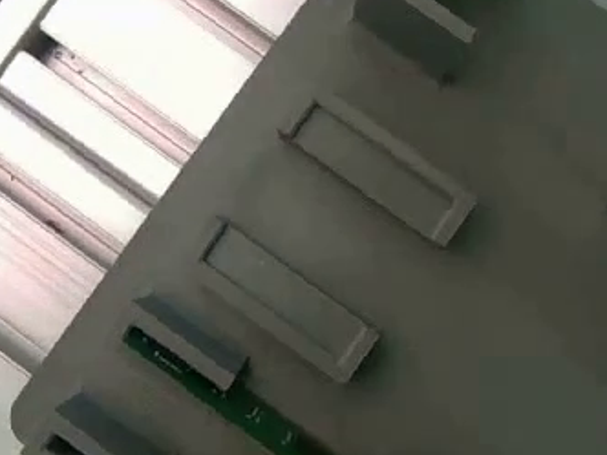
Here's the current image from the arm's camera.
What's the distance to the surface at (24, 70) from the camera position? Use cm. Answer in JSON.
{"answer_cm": 22.6}
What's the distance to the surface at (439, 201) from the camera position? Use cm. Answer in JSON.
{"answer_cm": 20.4}
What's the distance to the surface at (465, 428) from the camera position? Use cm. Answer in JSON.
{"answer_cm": 21.2}
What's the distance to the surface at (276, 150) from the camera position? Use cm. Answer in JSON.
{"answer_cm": 21.5}
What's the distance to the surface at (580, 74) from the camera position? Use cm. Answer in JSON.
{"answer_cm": 21.4}
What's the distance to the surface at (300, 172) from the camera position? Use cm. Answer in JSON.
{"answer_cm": 21.4}
